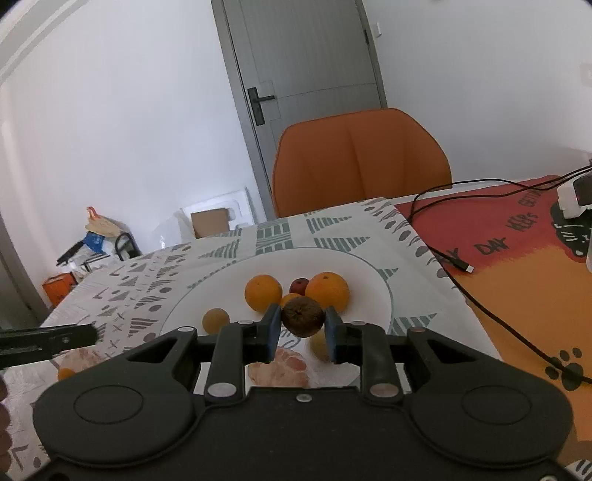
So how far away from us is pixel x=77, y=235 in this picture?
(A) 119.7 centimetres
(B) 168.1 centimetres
(B) 168.1 centimetres
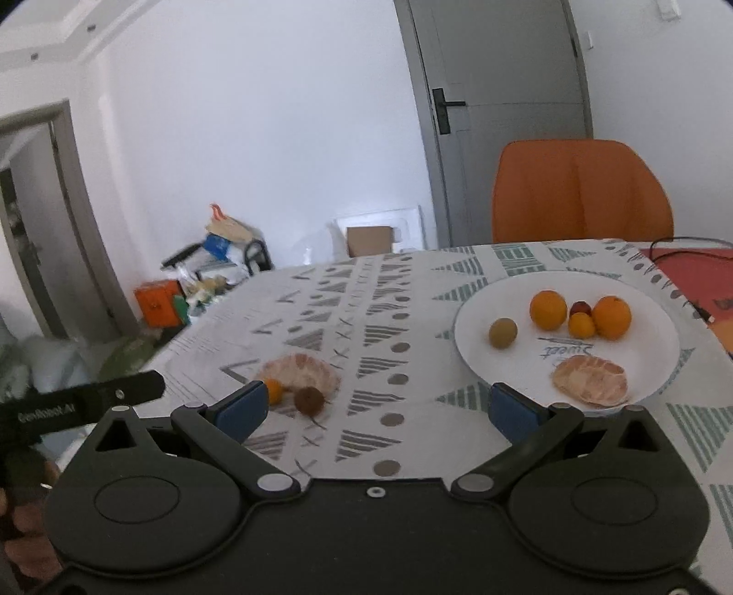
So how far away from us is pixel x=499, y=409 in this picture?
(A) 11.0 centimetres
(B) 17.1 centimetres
(A) 11.0 centimetres
